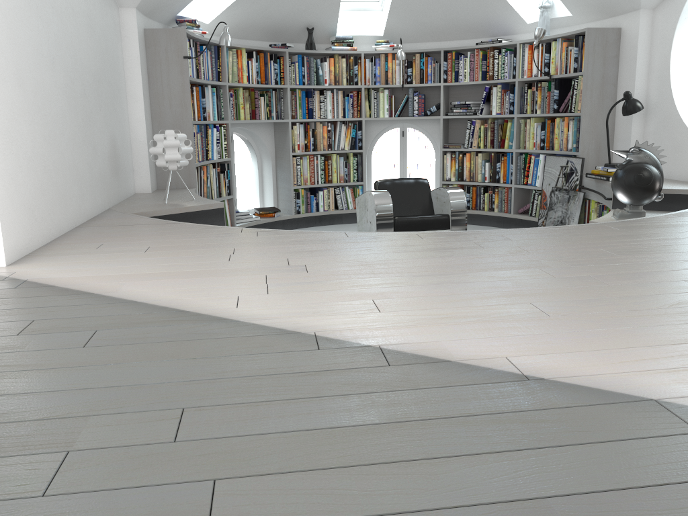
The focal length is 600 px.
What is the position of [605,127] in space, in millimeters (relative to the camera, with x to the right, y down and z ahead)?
(2519, -1082, 5747)

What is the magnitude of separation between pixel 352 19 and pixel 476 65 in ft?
5.22

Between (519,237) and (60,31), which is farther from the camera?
(60,31)

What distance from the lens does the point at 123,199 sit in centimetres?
456

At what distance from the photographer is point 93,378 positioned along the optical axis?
136 centimetres

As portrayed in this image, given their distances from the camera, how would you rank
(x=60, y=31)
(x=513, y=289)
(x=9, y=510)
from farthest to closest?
(x=60, y=31)
(x=513, y=289)
(x=9, y=510)

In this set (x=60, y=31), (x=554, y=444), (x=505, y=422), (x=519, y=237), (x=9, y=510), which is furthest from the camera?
(x=60, y=31)

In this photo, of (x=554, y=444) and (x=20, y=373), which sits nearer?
(x=554, y=444)

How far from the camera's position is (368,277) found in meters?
2.18

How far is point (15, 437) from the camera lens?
111cm

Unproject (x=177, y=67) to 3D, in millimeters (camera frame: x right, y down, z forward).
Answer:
(-1434, -1483, 5116)

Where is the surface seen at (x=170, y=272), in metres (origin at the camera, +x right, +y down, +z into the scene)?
(-0.68, 0.13, 2.32)

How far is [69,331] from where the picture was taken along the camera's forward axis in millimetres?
1674

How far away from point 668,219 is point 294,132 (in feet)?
14.8

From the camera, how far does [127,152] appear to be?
4794mm

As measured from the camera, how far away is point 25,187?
2.71 meters

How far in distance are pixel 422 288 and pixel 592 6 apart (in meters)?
4.89

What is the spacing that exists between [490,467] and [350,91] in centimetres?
671

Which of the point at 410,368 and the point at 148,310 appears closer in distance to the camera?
the point at 410,368

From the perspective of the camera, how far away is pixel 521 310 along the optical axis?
177cm

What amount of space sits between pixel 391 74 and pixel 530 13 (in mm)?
1664

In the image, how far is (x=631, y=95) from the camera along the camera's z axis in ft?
17.0

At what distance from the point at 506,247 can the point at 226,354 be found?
5.07 feet
